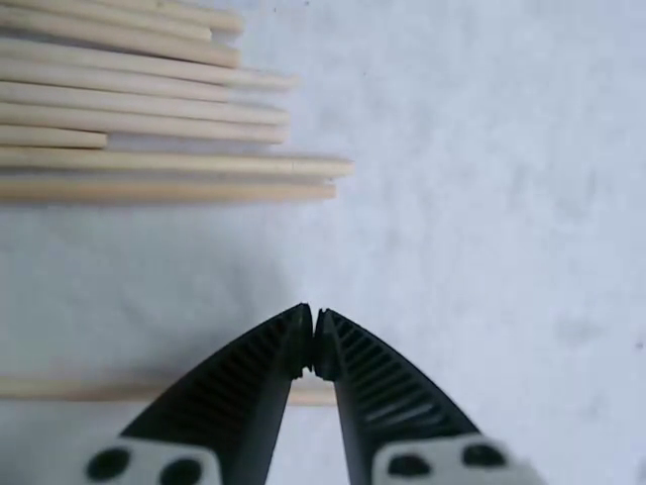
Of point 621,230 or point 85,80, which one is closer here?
point 85,80

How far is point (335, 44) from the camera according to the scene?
5.93 inches

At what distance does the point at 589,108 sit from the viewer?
184 millimetres

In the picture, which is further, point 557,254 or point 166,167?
point 557,254

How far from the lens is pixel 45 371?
12.1 centimetres

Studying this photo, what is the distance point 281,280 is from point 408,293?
4.5cm

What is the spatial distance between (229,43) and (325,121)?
0.04 m

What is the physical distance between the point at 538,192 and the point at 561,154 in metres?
0.02

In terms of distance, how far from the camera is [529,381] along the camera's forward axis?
17.2 cm

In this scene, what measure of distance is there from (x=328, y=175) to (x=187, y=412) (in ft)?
0.28

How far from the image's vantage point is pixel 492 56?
17.1 cm

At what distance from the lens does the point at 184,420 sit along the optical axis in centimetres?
8.7

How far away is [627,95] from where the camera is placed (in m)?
0.19

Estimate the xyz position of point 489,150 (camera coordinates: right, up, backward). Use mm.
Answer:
(57, 34, -169)

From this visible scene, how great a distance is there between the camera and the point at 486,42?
17.1cm

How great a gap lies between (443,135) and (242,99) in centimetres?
7.1

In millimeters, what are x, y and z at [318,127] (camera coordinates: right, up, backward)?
(-5, 37, -148)

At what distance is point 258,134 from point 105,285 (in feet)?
0.20

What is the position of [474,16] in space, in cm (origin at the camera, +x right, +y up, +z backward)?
(5.2, 8.4, -16.9)

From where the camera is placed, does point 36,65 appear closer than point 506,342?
Yes

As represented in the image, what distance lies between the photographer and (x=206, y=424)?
85 millimetres
